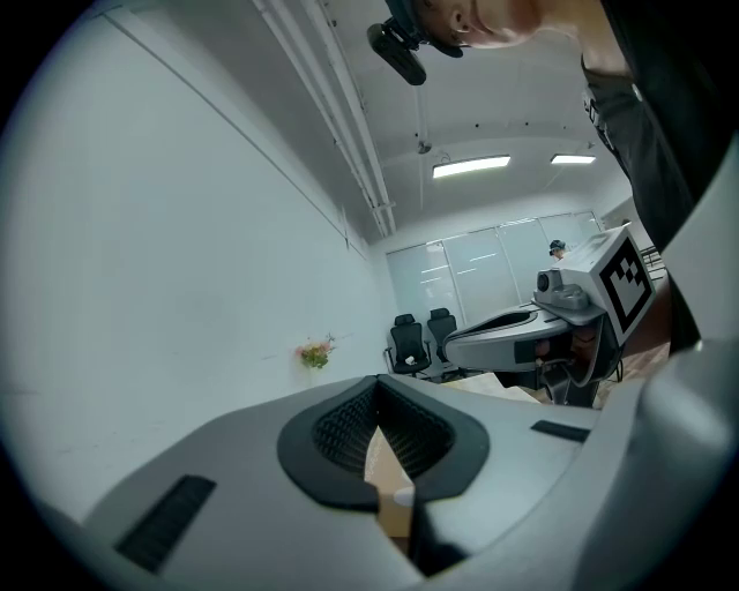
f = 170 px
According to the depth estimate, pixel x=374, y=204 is 7 ft from the camera.
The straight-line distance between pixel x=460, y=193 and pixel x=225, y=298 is 11 ft.
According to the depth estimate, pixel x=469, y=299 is 8 ft from the camera.
